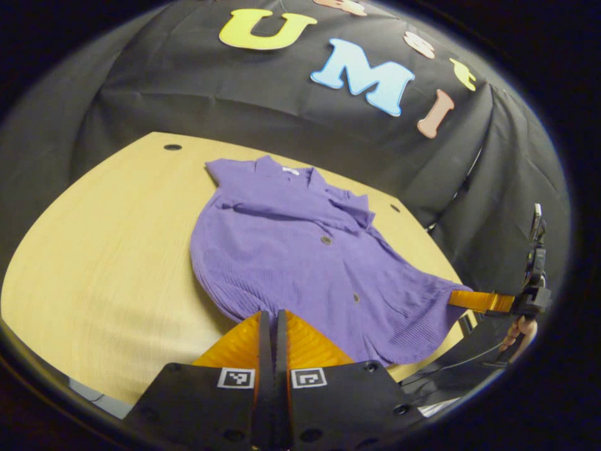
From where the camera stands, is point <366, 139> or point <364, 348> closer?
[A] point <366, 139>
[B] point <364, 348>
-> [B]
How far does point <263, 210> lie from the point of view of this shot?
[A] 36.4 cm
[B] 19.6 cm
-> [A]
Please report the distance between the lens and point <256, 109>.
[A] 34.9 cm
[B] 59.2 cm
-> [B]
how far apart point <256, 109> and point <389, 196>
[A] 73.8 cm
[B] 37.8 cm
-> [A]
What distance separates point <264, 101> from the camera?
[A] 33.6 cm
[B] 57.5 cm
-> [B]
